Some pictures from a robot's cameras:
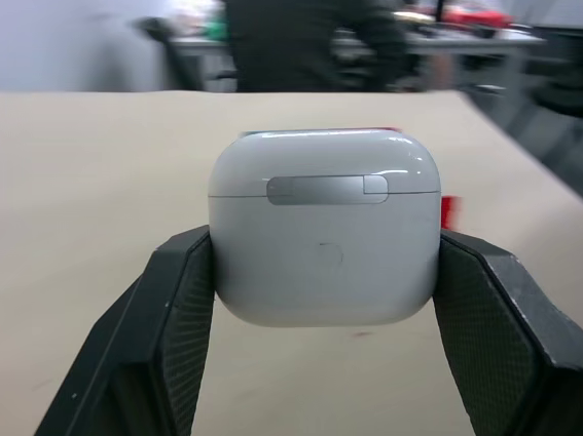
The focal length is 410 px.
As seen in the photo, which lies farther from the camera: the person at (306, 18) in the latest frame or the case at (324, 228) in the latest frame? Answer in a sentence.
Ranking the person at (306, 18) in the latest frame and the case at (324, 228) in the latest frame by depth, the farther comes out as the person.
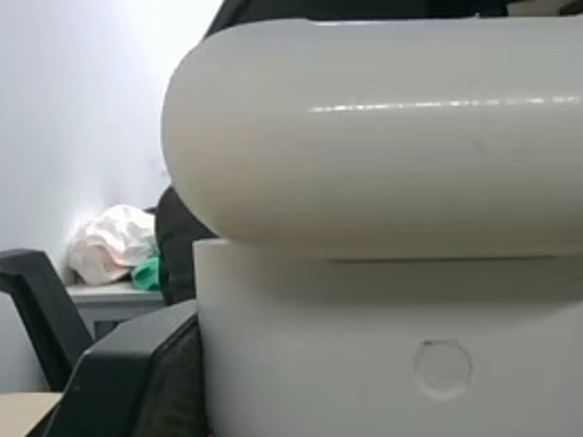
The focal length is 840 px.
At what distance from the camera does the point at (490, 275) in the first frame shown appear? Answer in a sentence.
From the lens, the point at (490, 275) in the first frame shown is about 73 millimeters away.
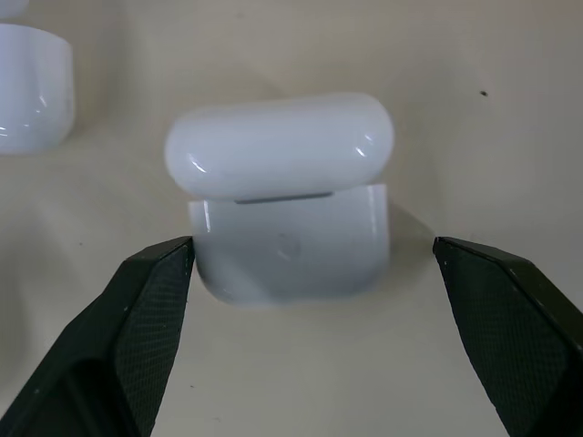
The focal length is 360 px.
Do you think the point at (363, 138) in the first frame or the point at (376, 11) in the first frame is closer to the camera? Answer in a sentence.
Comparing the point at (363, 138) in the first frame with the point at (376, 11) in the first frame, the nearer to the camera is the point at (363, 138) in the first frame.
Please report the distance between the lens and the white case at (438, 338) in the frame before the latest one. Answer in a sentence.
The white case at (438, 338) in the frame before the latest one appears at a camera distance of 82 millimeters.
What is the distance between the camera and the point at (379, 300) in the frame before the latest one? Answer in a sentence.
Relative to the camera, the point at (379, 300) in the frame before the latest one sits at a depth of 83 millimeters.
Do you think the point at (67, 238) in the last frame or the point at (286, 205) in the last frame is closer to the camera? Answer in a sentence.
Comparing the point at (67, 238) in the last frame with the point at (286, 205) in the last frame, the nearer to the camera is the point at (286, 205) in the last frame.
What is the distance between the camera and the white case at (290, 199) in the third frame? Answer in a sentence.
Seen from the camera, the white case at (290, 199) in the third frame lies at a depth of 88 millimeters.
